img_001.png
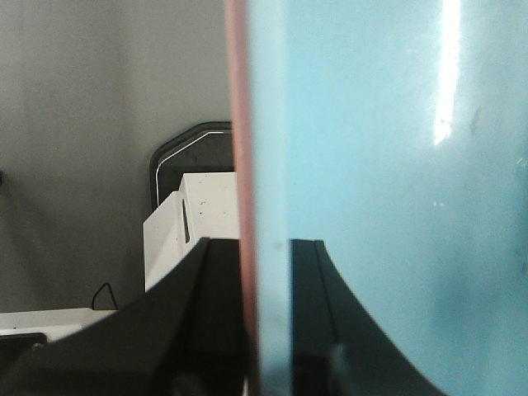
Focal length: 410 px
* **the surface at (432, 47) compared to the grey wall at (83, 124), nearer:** The surface at (432, 47)
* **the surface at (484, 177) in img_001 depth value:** 215 millimeters
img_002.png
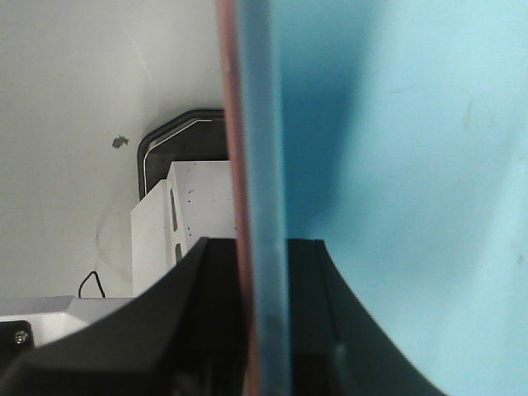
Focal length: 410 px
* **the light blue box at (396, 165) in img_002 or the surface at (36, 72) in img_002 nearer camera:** The light blue box at (396, 165) in img_002
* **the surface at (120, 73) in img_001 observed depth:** 974 millimeters
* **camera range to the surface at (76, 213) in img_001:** 873 millimeters
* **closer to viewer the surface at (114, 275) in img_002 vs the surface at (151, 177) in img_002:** The surface at (151, 177) in img_002
